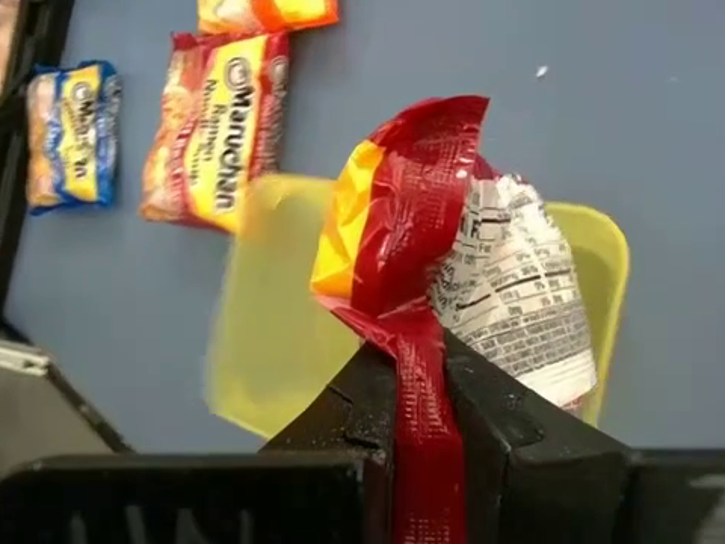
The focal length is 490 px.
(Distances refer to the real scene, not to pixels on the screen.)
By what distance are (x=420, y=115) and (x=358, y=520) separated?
0.079 meters

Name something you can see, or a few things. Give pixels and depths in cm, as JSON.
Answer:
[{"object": "red Maruchan noodle packet", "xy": [408, 250], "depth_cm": 9.3}]

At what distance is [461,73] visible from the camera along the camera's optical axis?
26.5cm

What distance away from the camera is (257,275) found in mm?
305

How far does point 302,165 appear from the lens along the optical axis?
32.4 centimetres

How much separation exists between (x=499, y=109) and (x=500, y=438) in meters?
0.224

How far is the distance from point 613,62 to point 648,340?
12.8cm

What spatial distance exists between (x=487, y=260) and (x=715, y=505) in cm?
8.4

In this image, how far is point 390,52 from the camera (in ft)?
0.949

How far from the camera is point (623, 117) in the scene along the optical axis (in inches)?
8.69

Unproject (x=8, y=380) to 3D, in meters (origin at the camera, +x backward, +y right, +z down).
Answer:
(-0.544, -0.385, 0.118)

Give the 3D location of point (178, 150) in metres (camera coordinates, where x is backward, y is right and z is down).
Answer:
(-0.329, -0.121, -0.080)

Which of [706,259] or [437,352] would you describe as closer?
[437,352]

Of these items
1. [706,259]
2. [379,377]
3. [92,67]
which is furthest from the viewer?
[92,67]

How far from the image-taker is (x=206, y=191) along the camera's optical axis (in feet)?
1.027

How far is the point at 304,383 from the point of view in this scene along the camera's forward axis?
0.300m

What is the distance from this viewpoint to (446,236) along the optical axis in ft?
0.310

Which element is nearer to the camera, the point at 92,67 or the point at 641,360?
the point at 641,360
